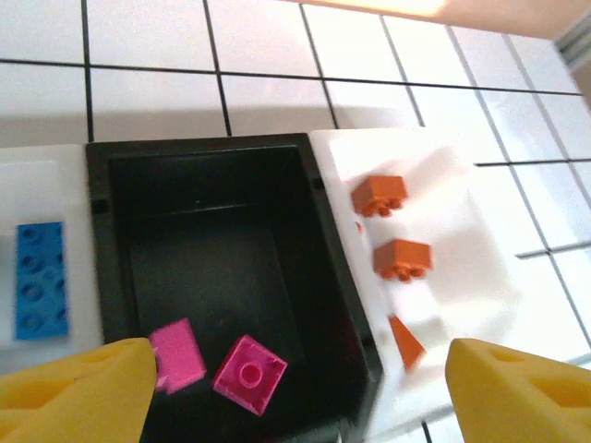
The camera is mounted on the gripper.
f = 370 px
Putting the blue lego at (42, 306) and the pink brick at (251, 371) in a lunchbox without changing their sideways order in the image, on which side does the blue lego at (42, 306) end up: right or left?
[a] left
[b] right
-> a
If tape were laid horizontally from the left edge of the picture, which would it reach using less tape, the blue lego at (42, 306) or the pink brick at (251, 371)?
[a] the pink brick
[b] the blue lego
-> b
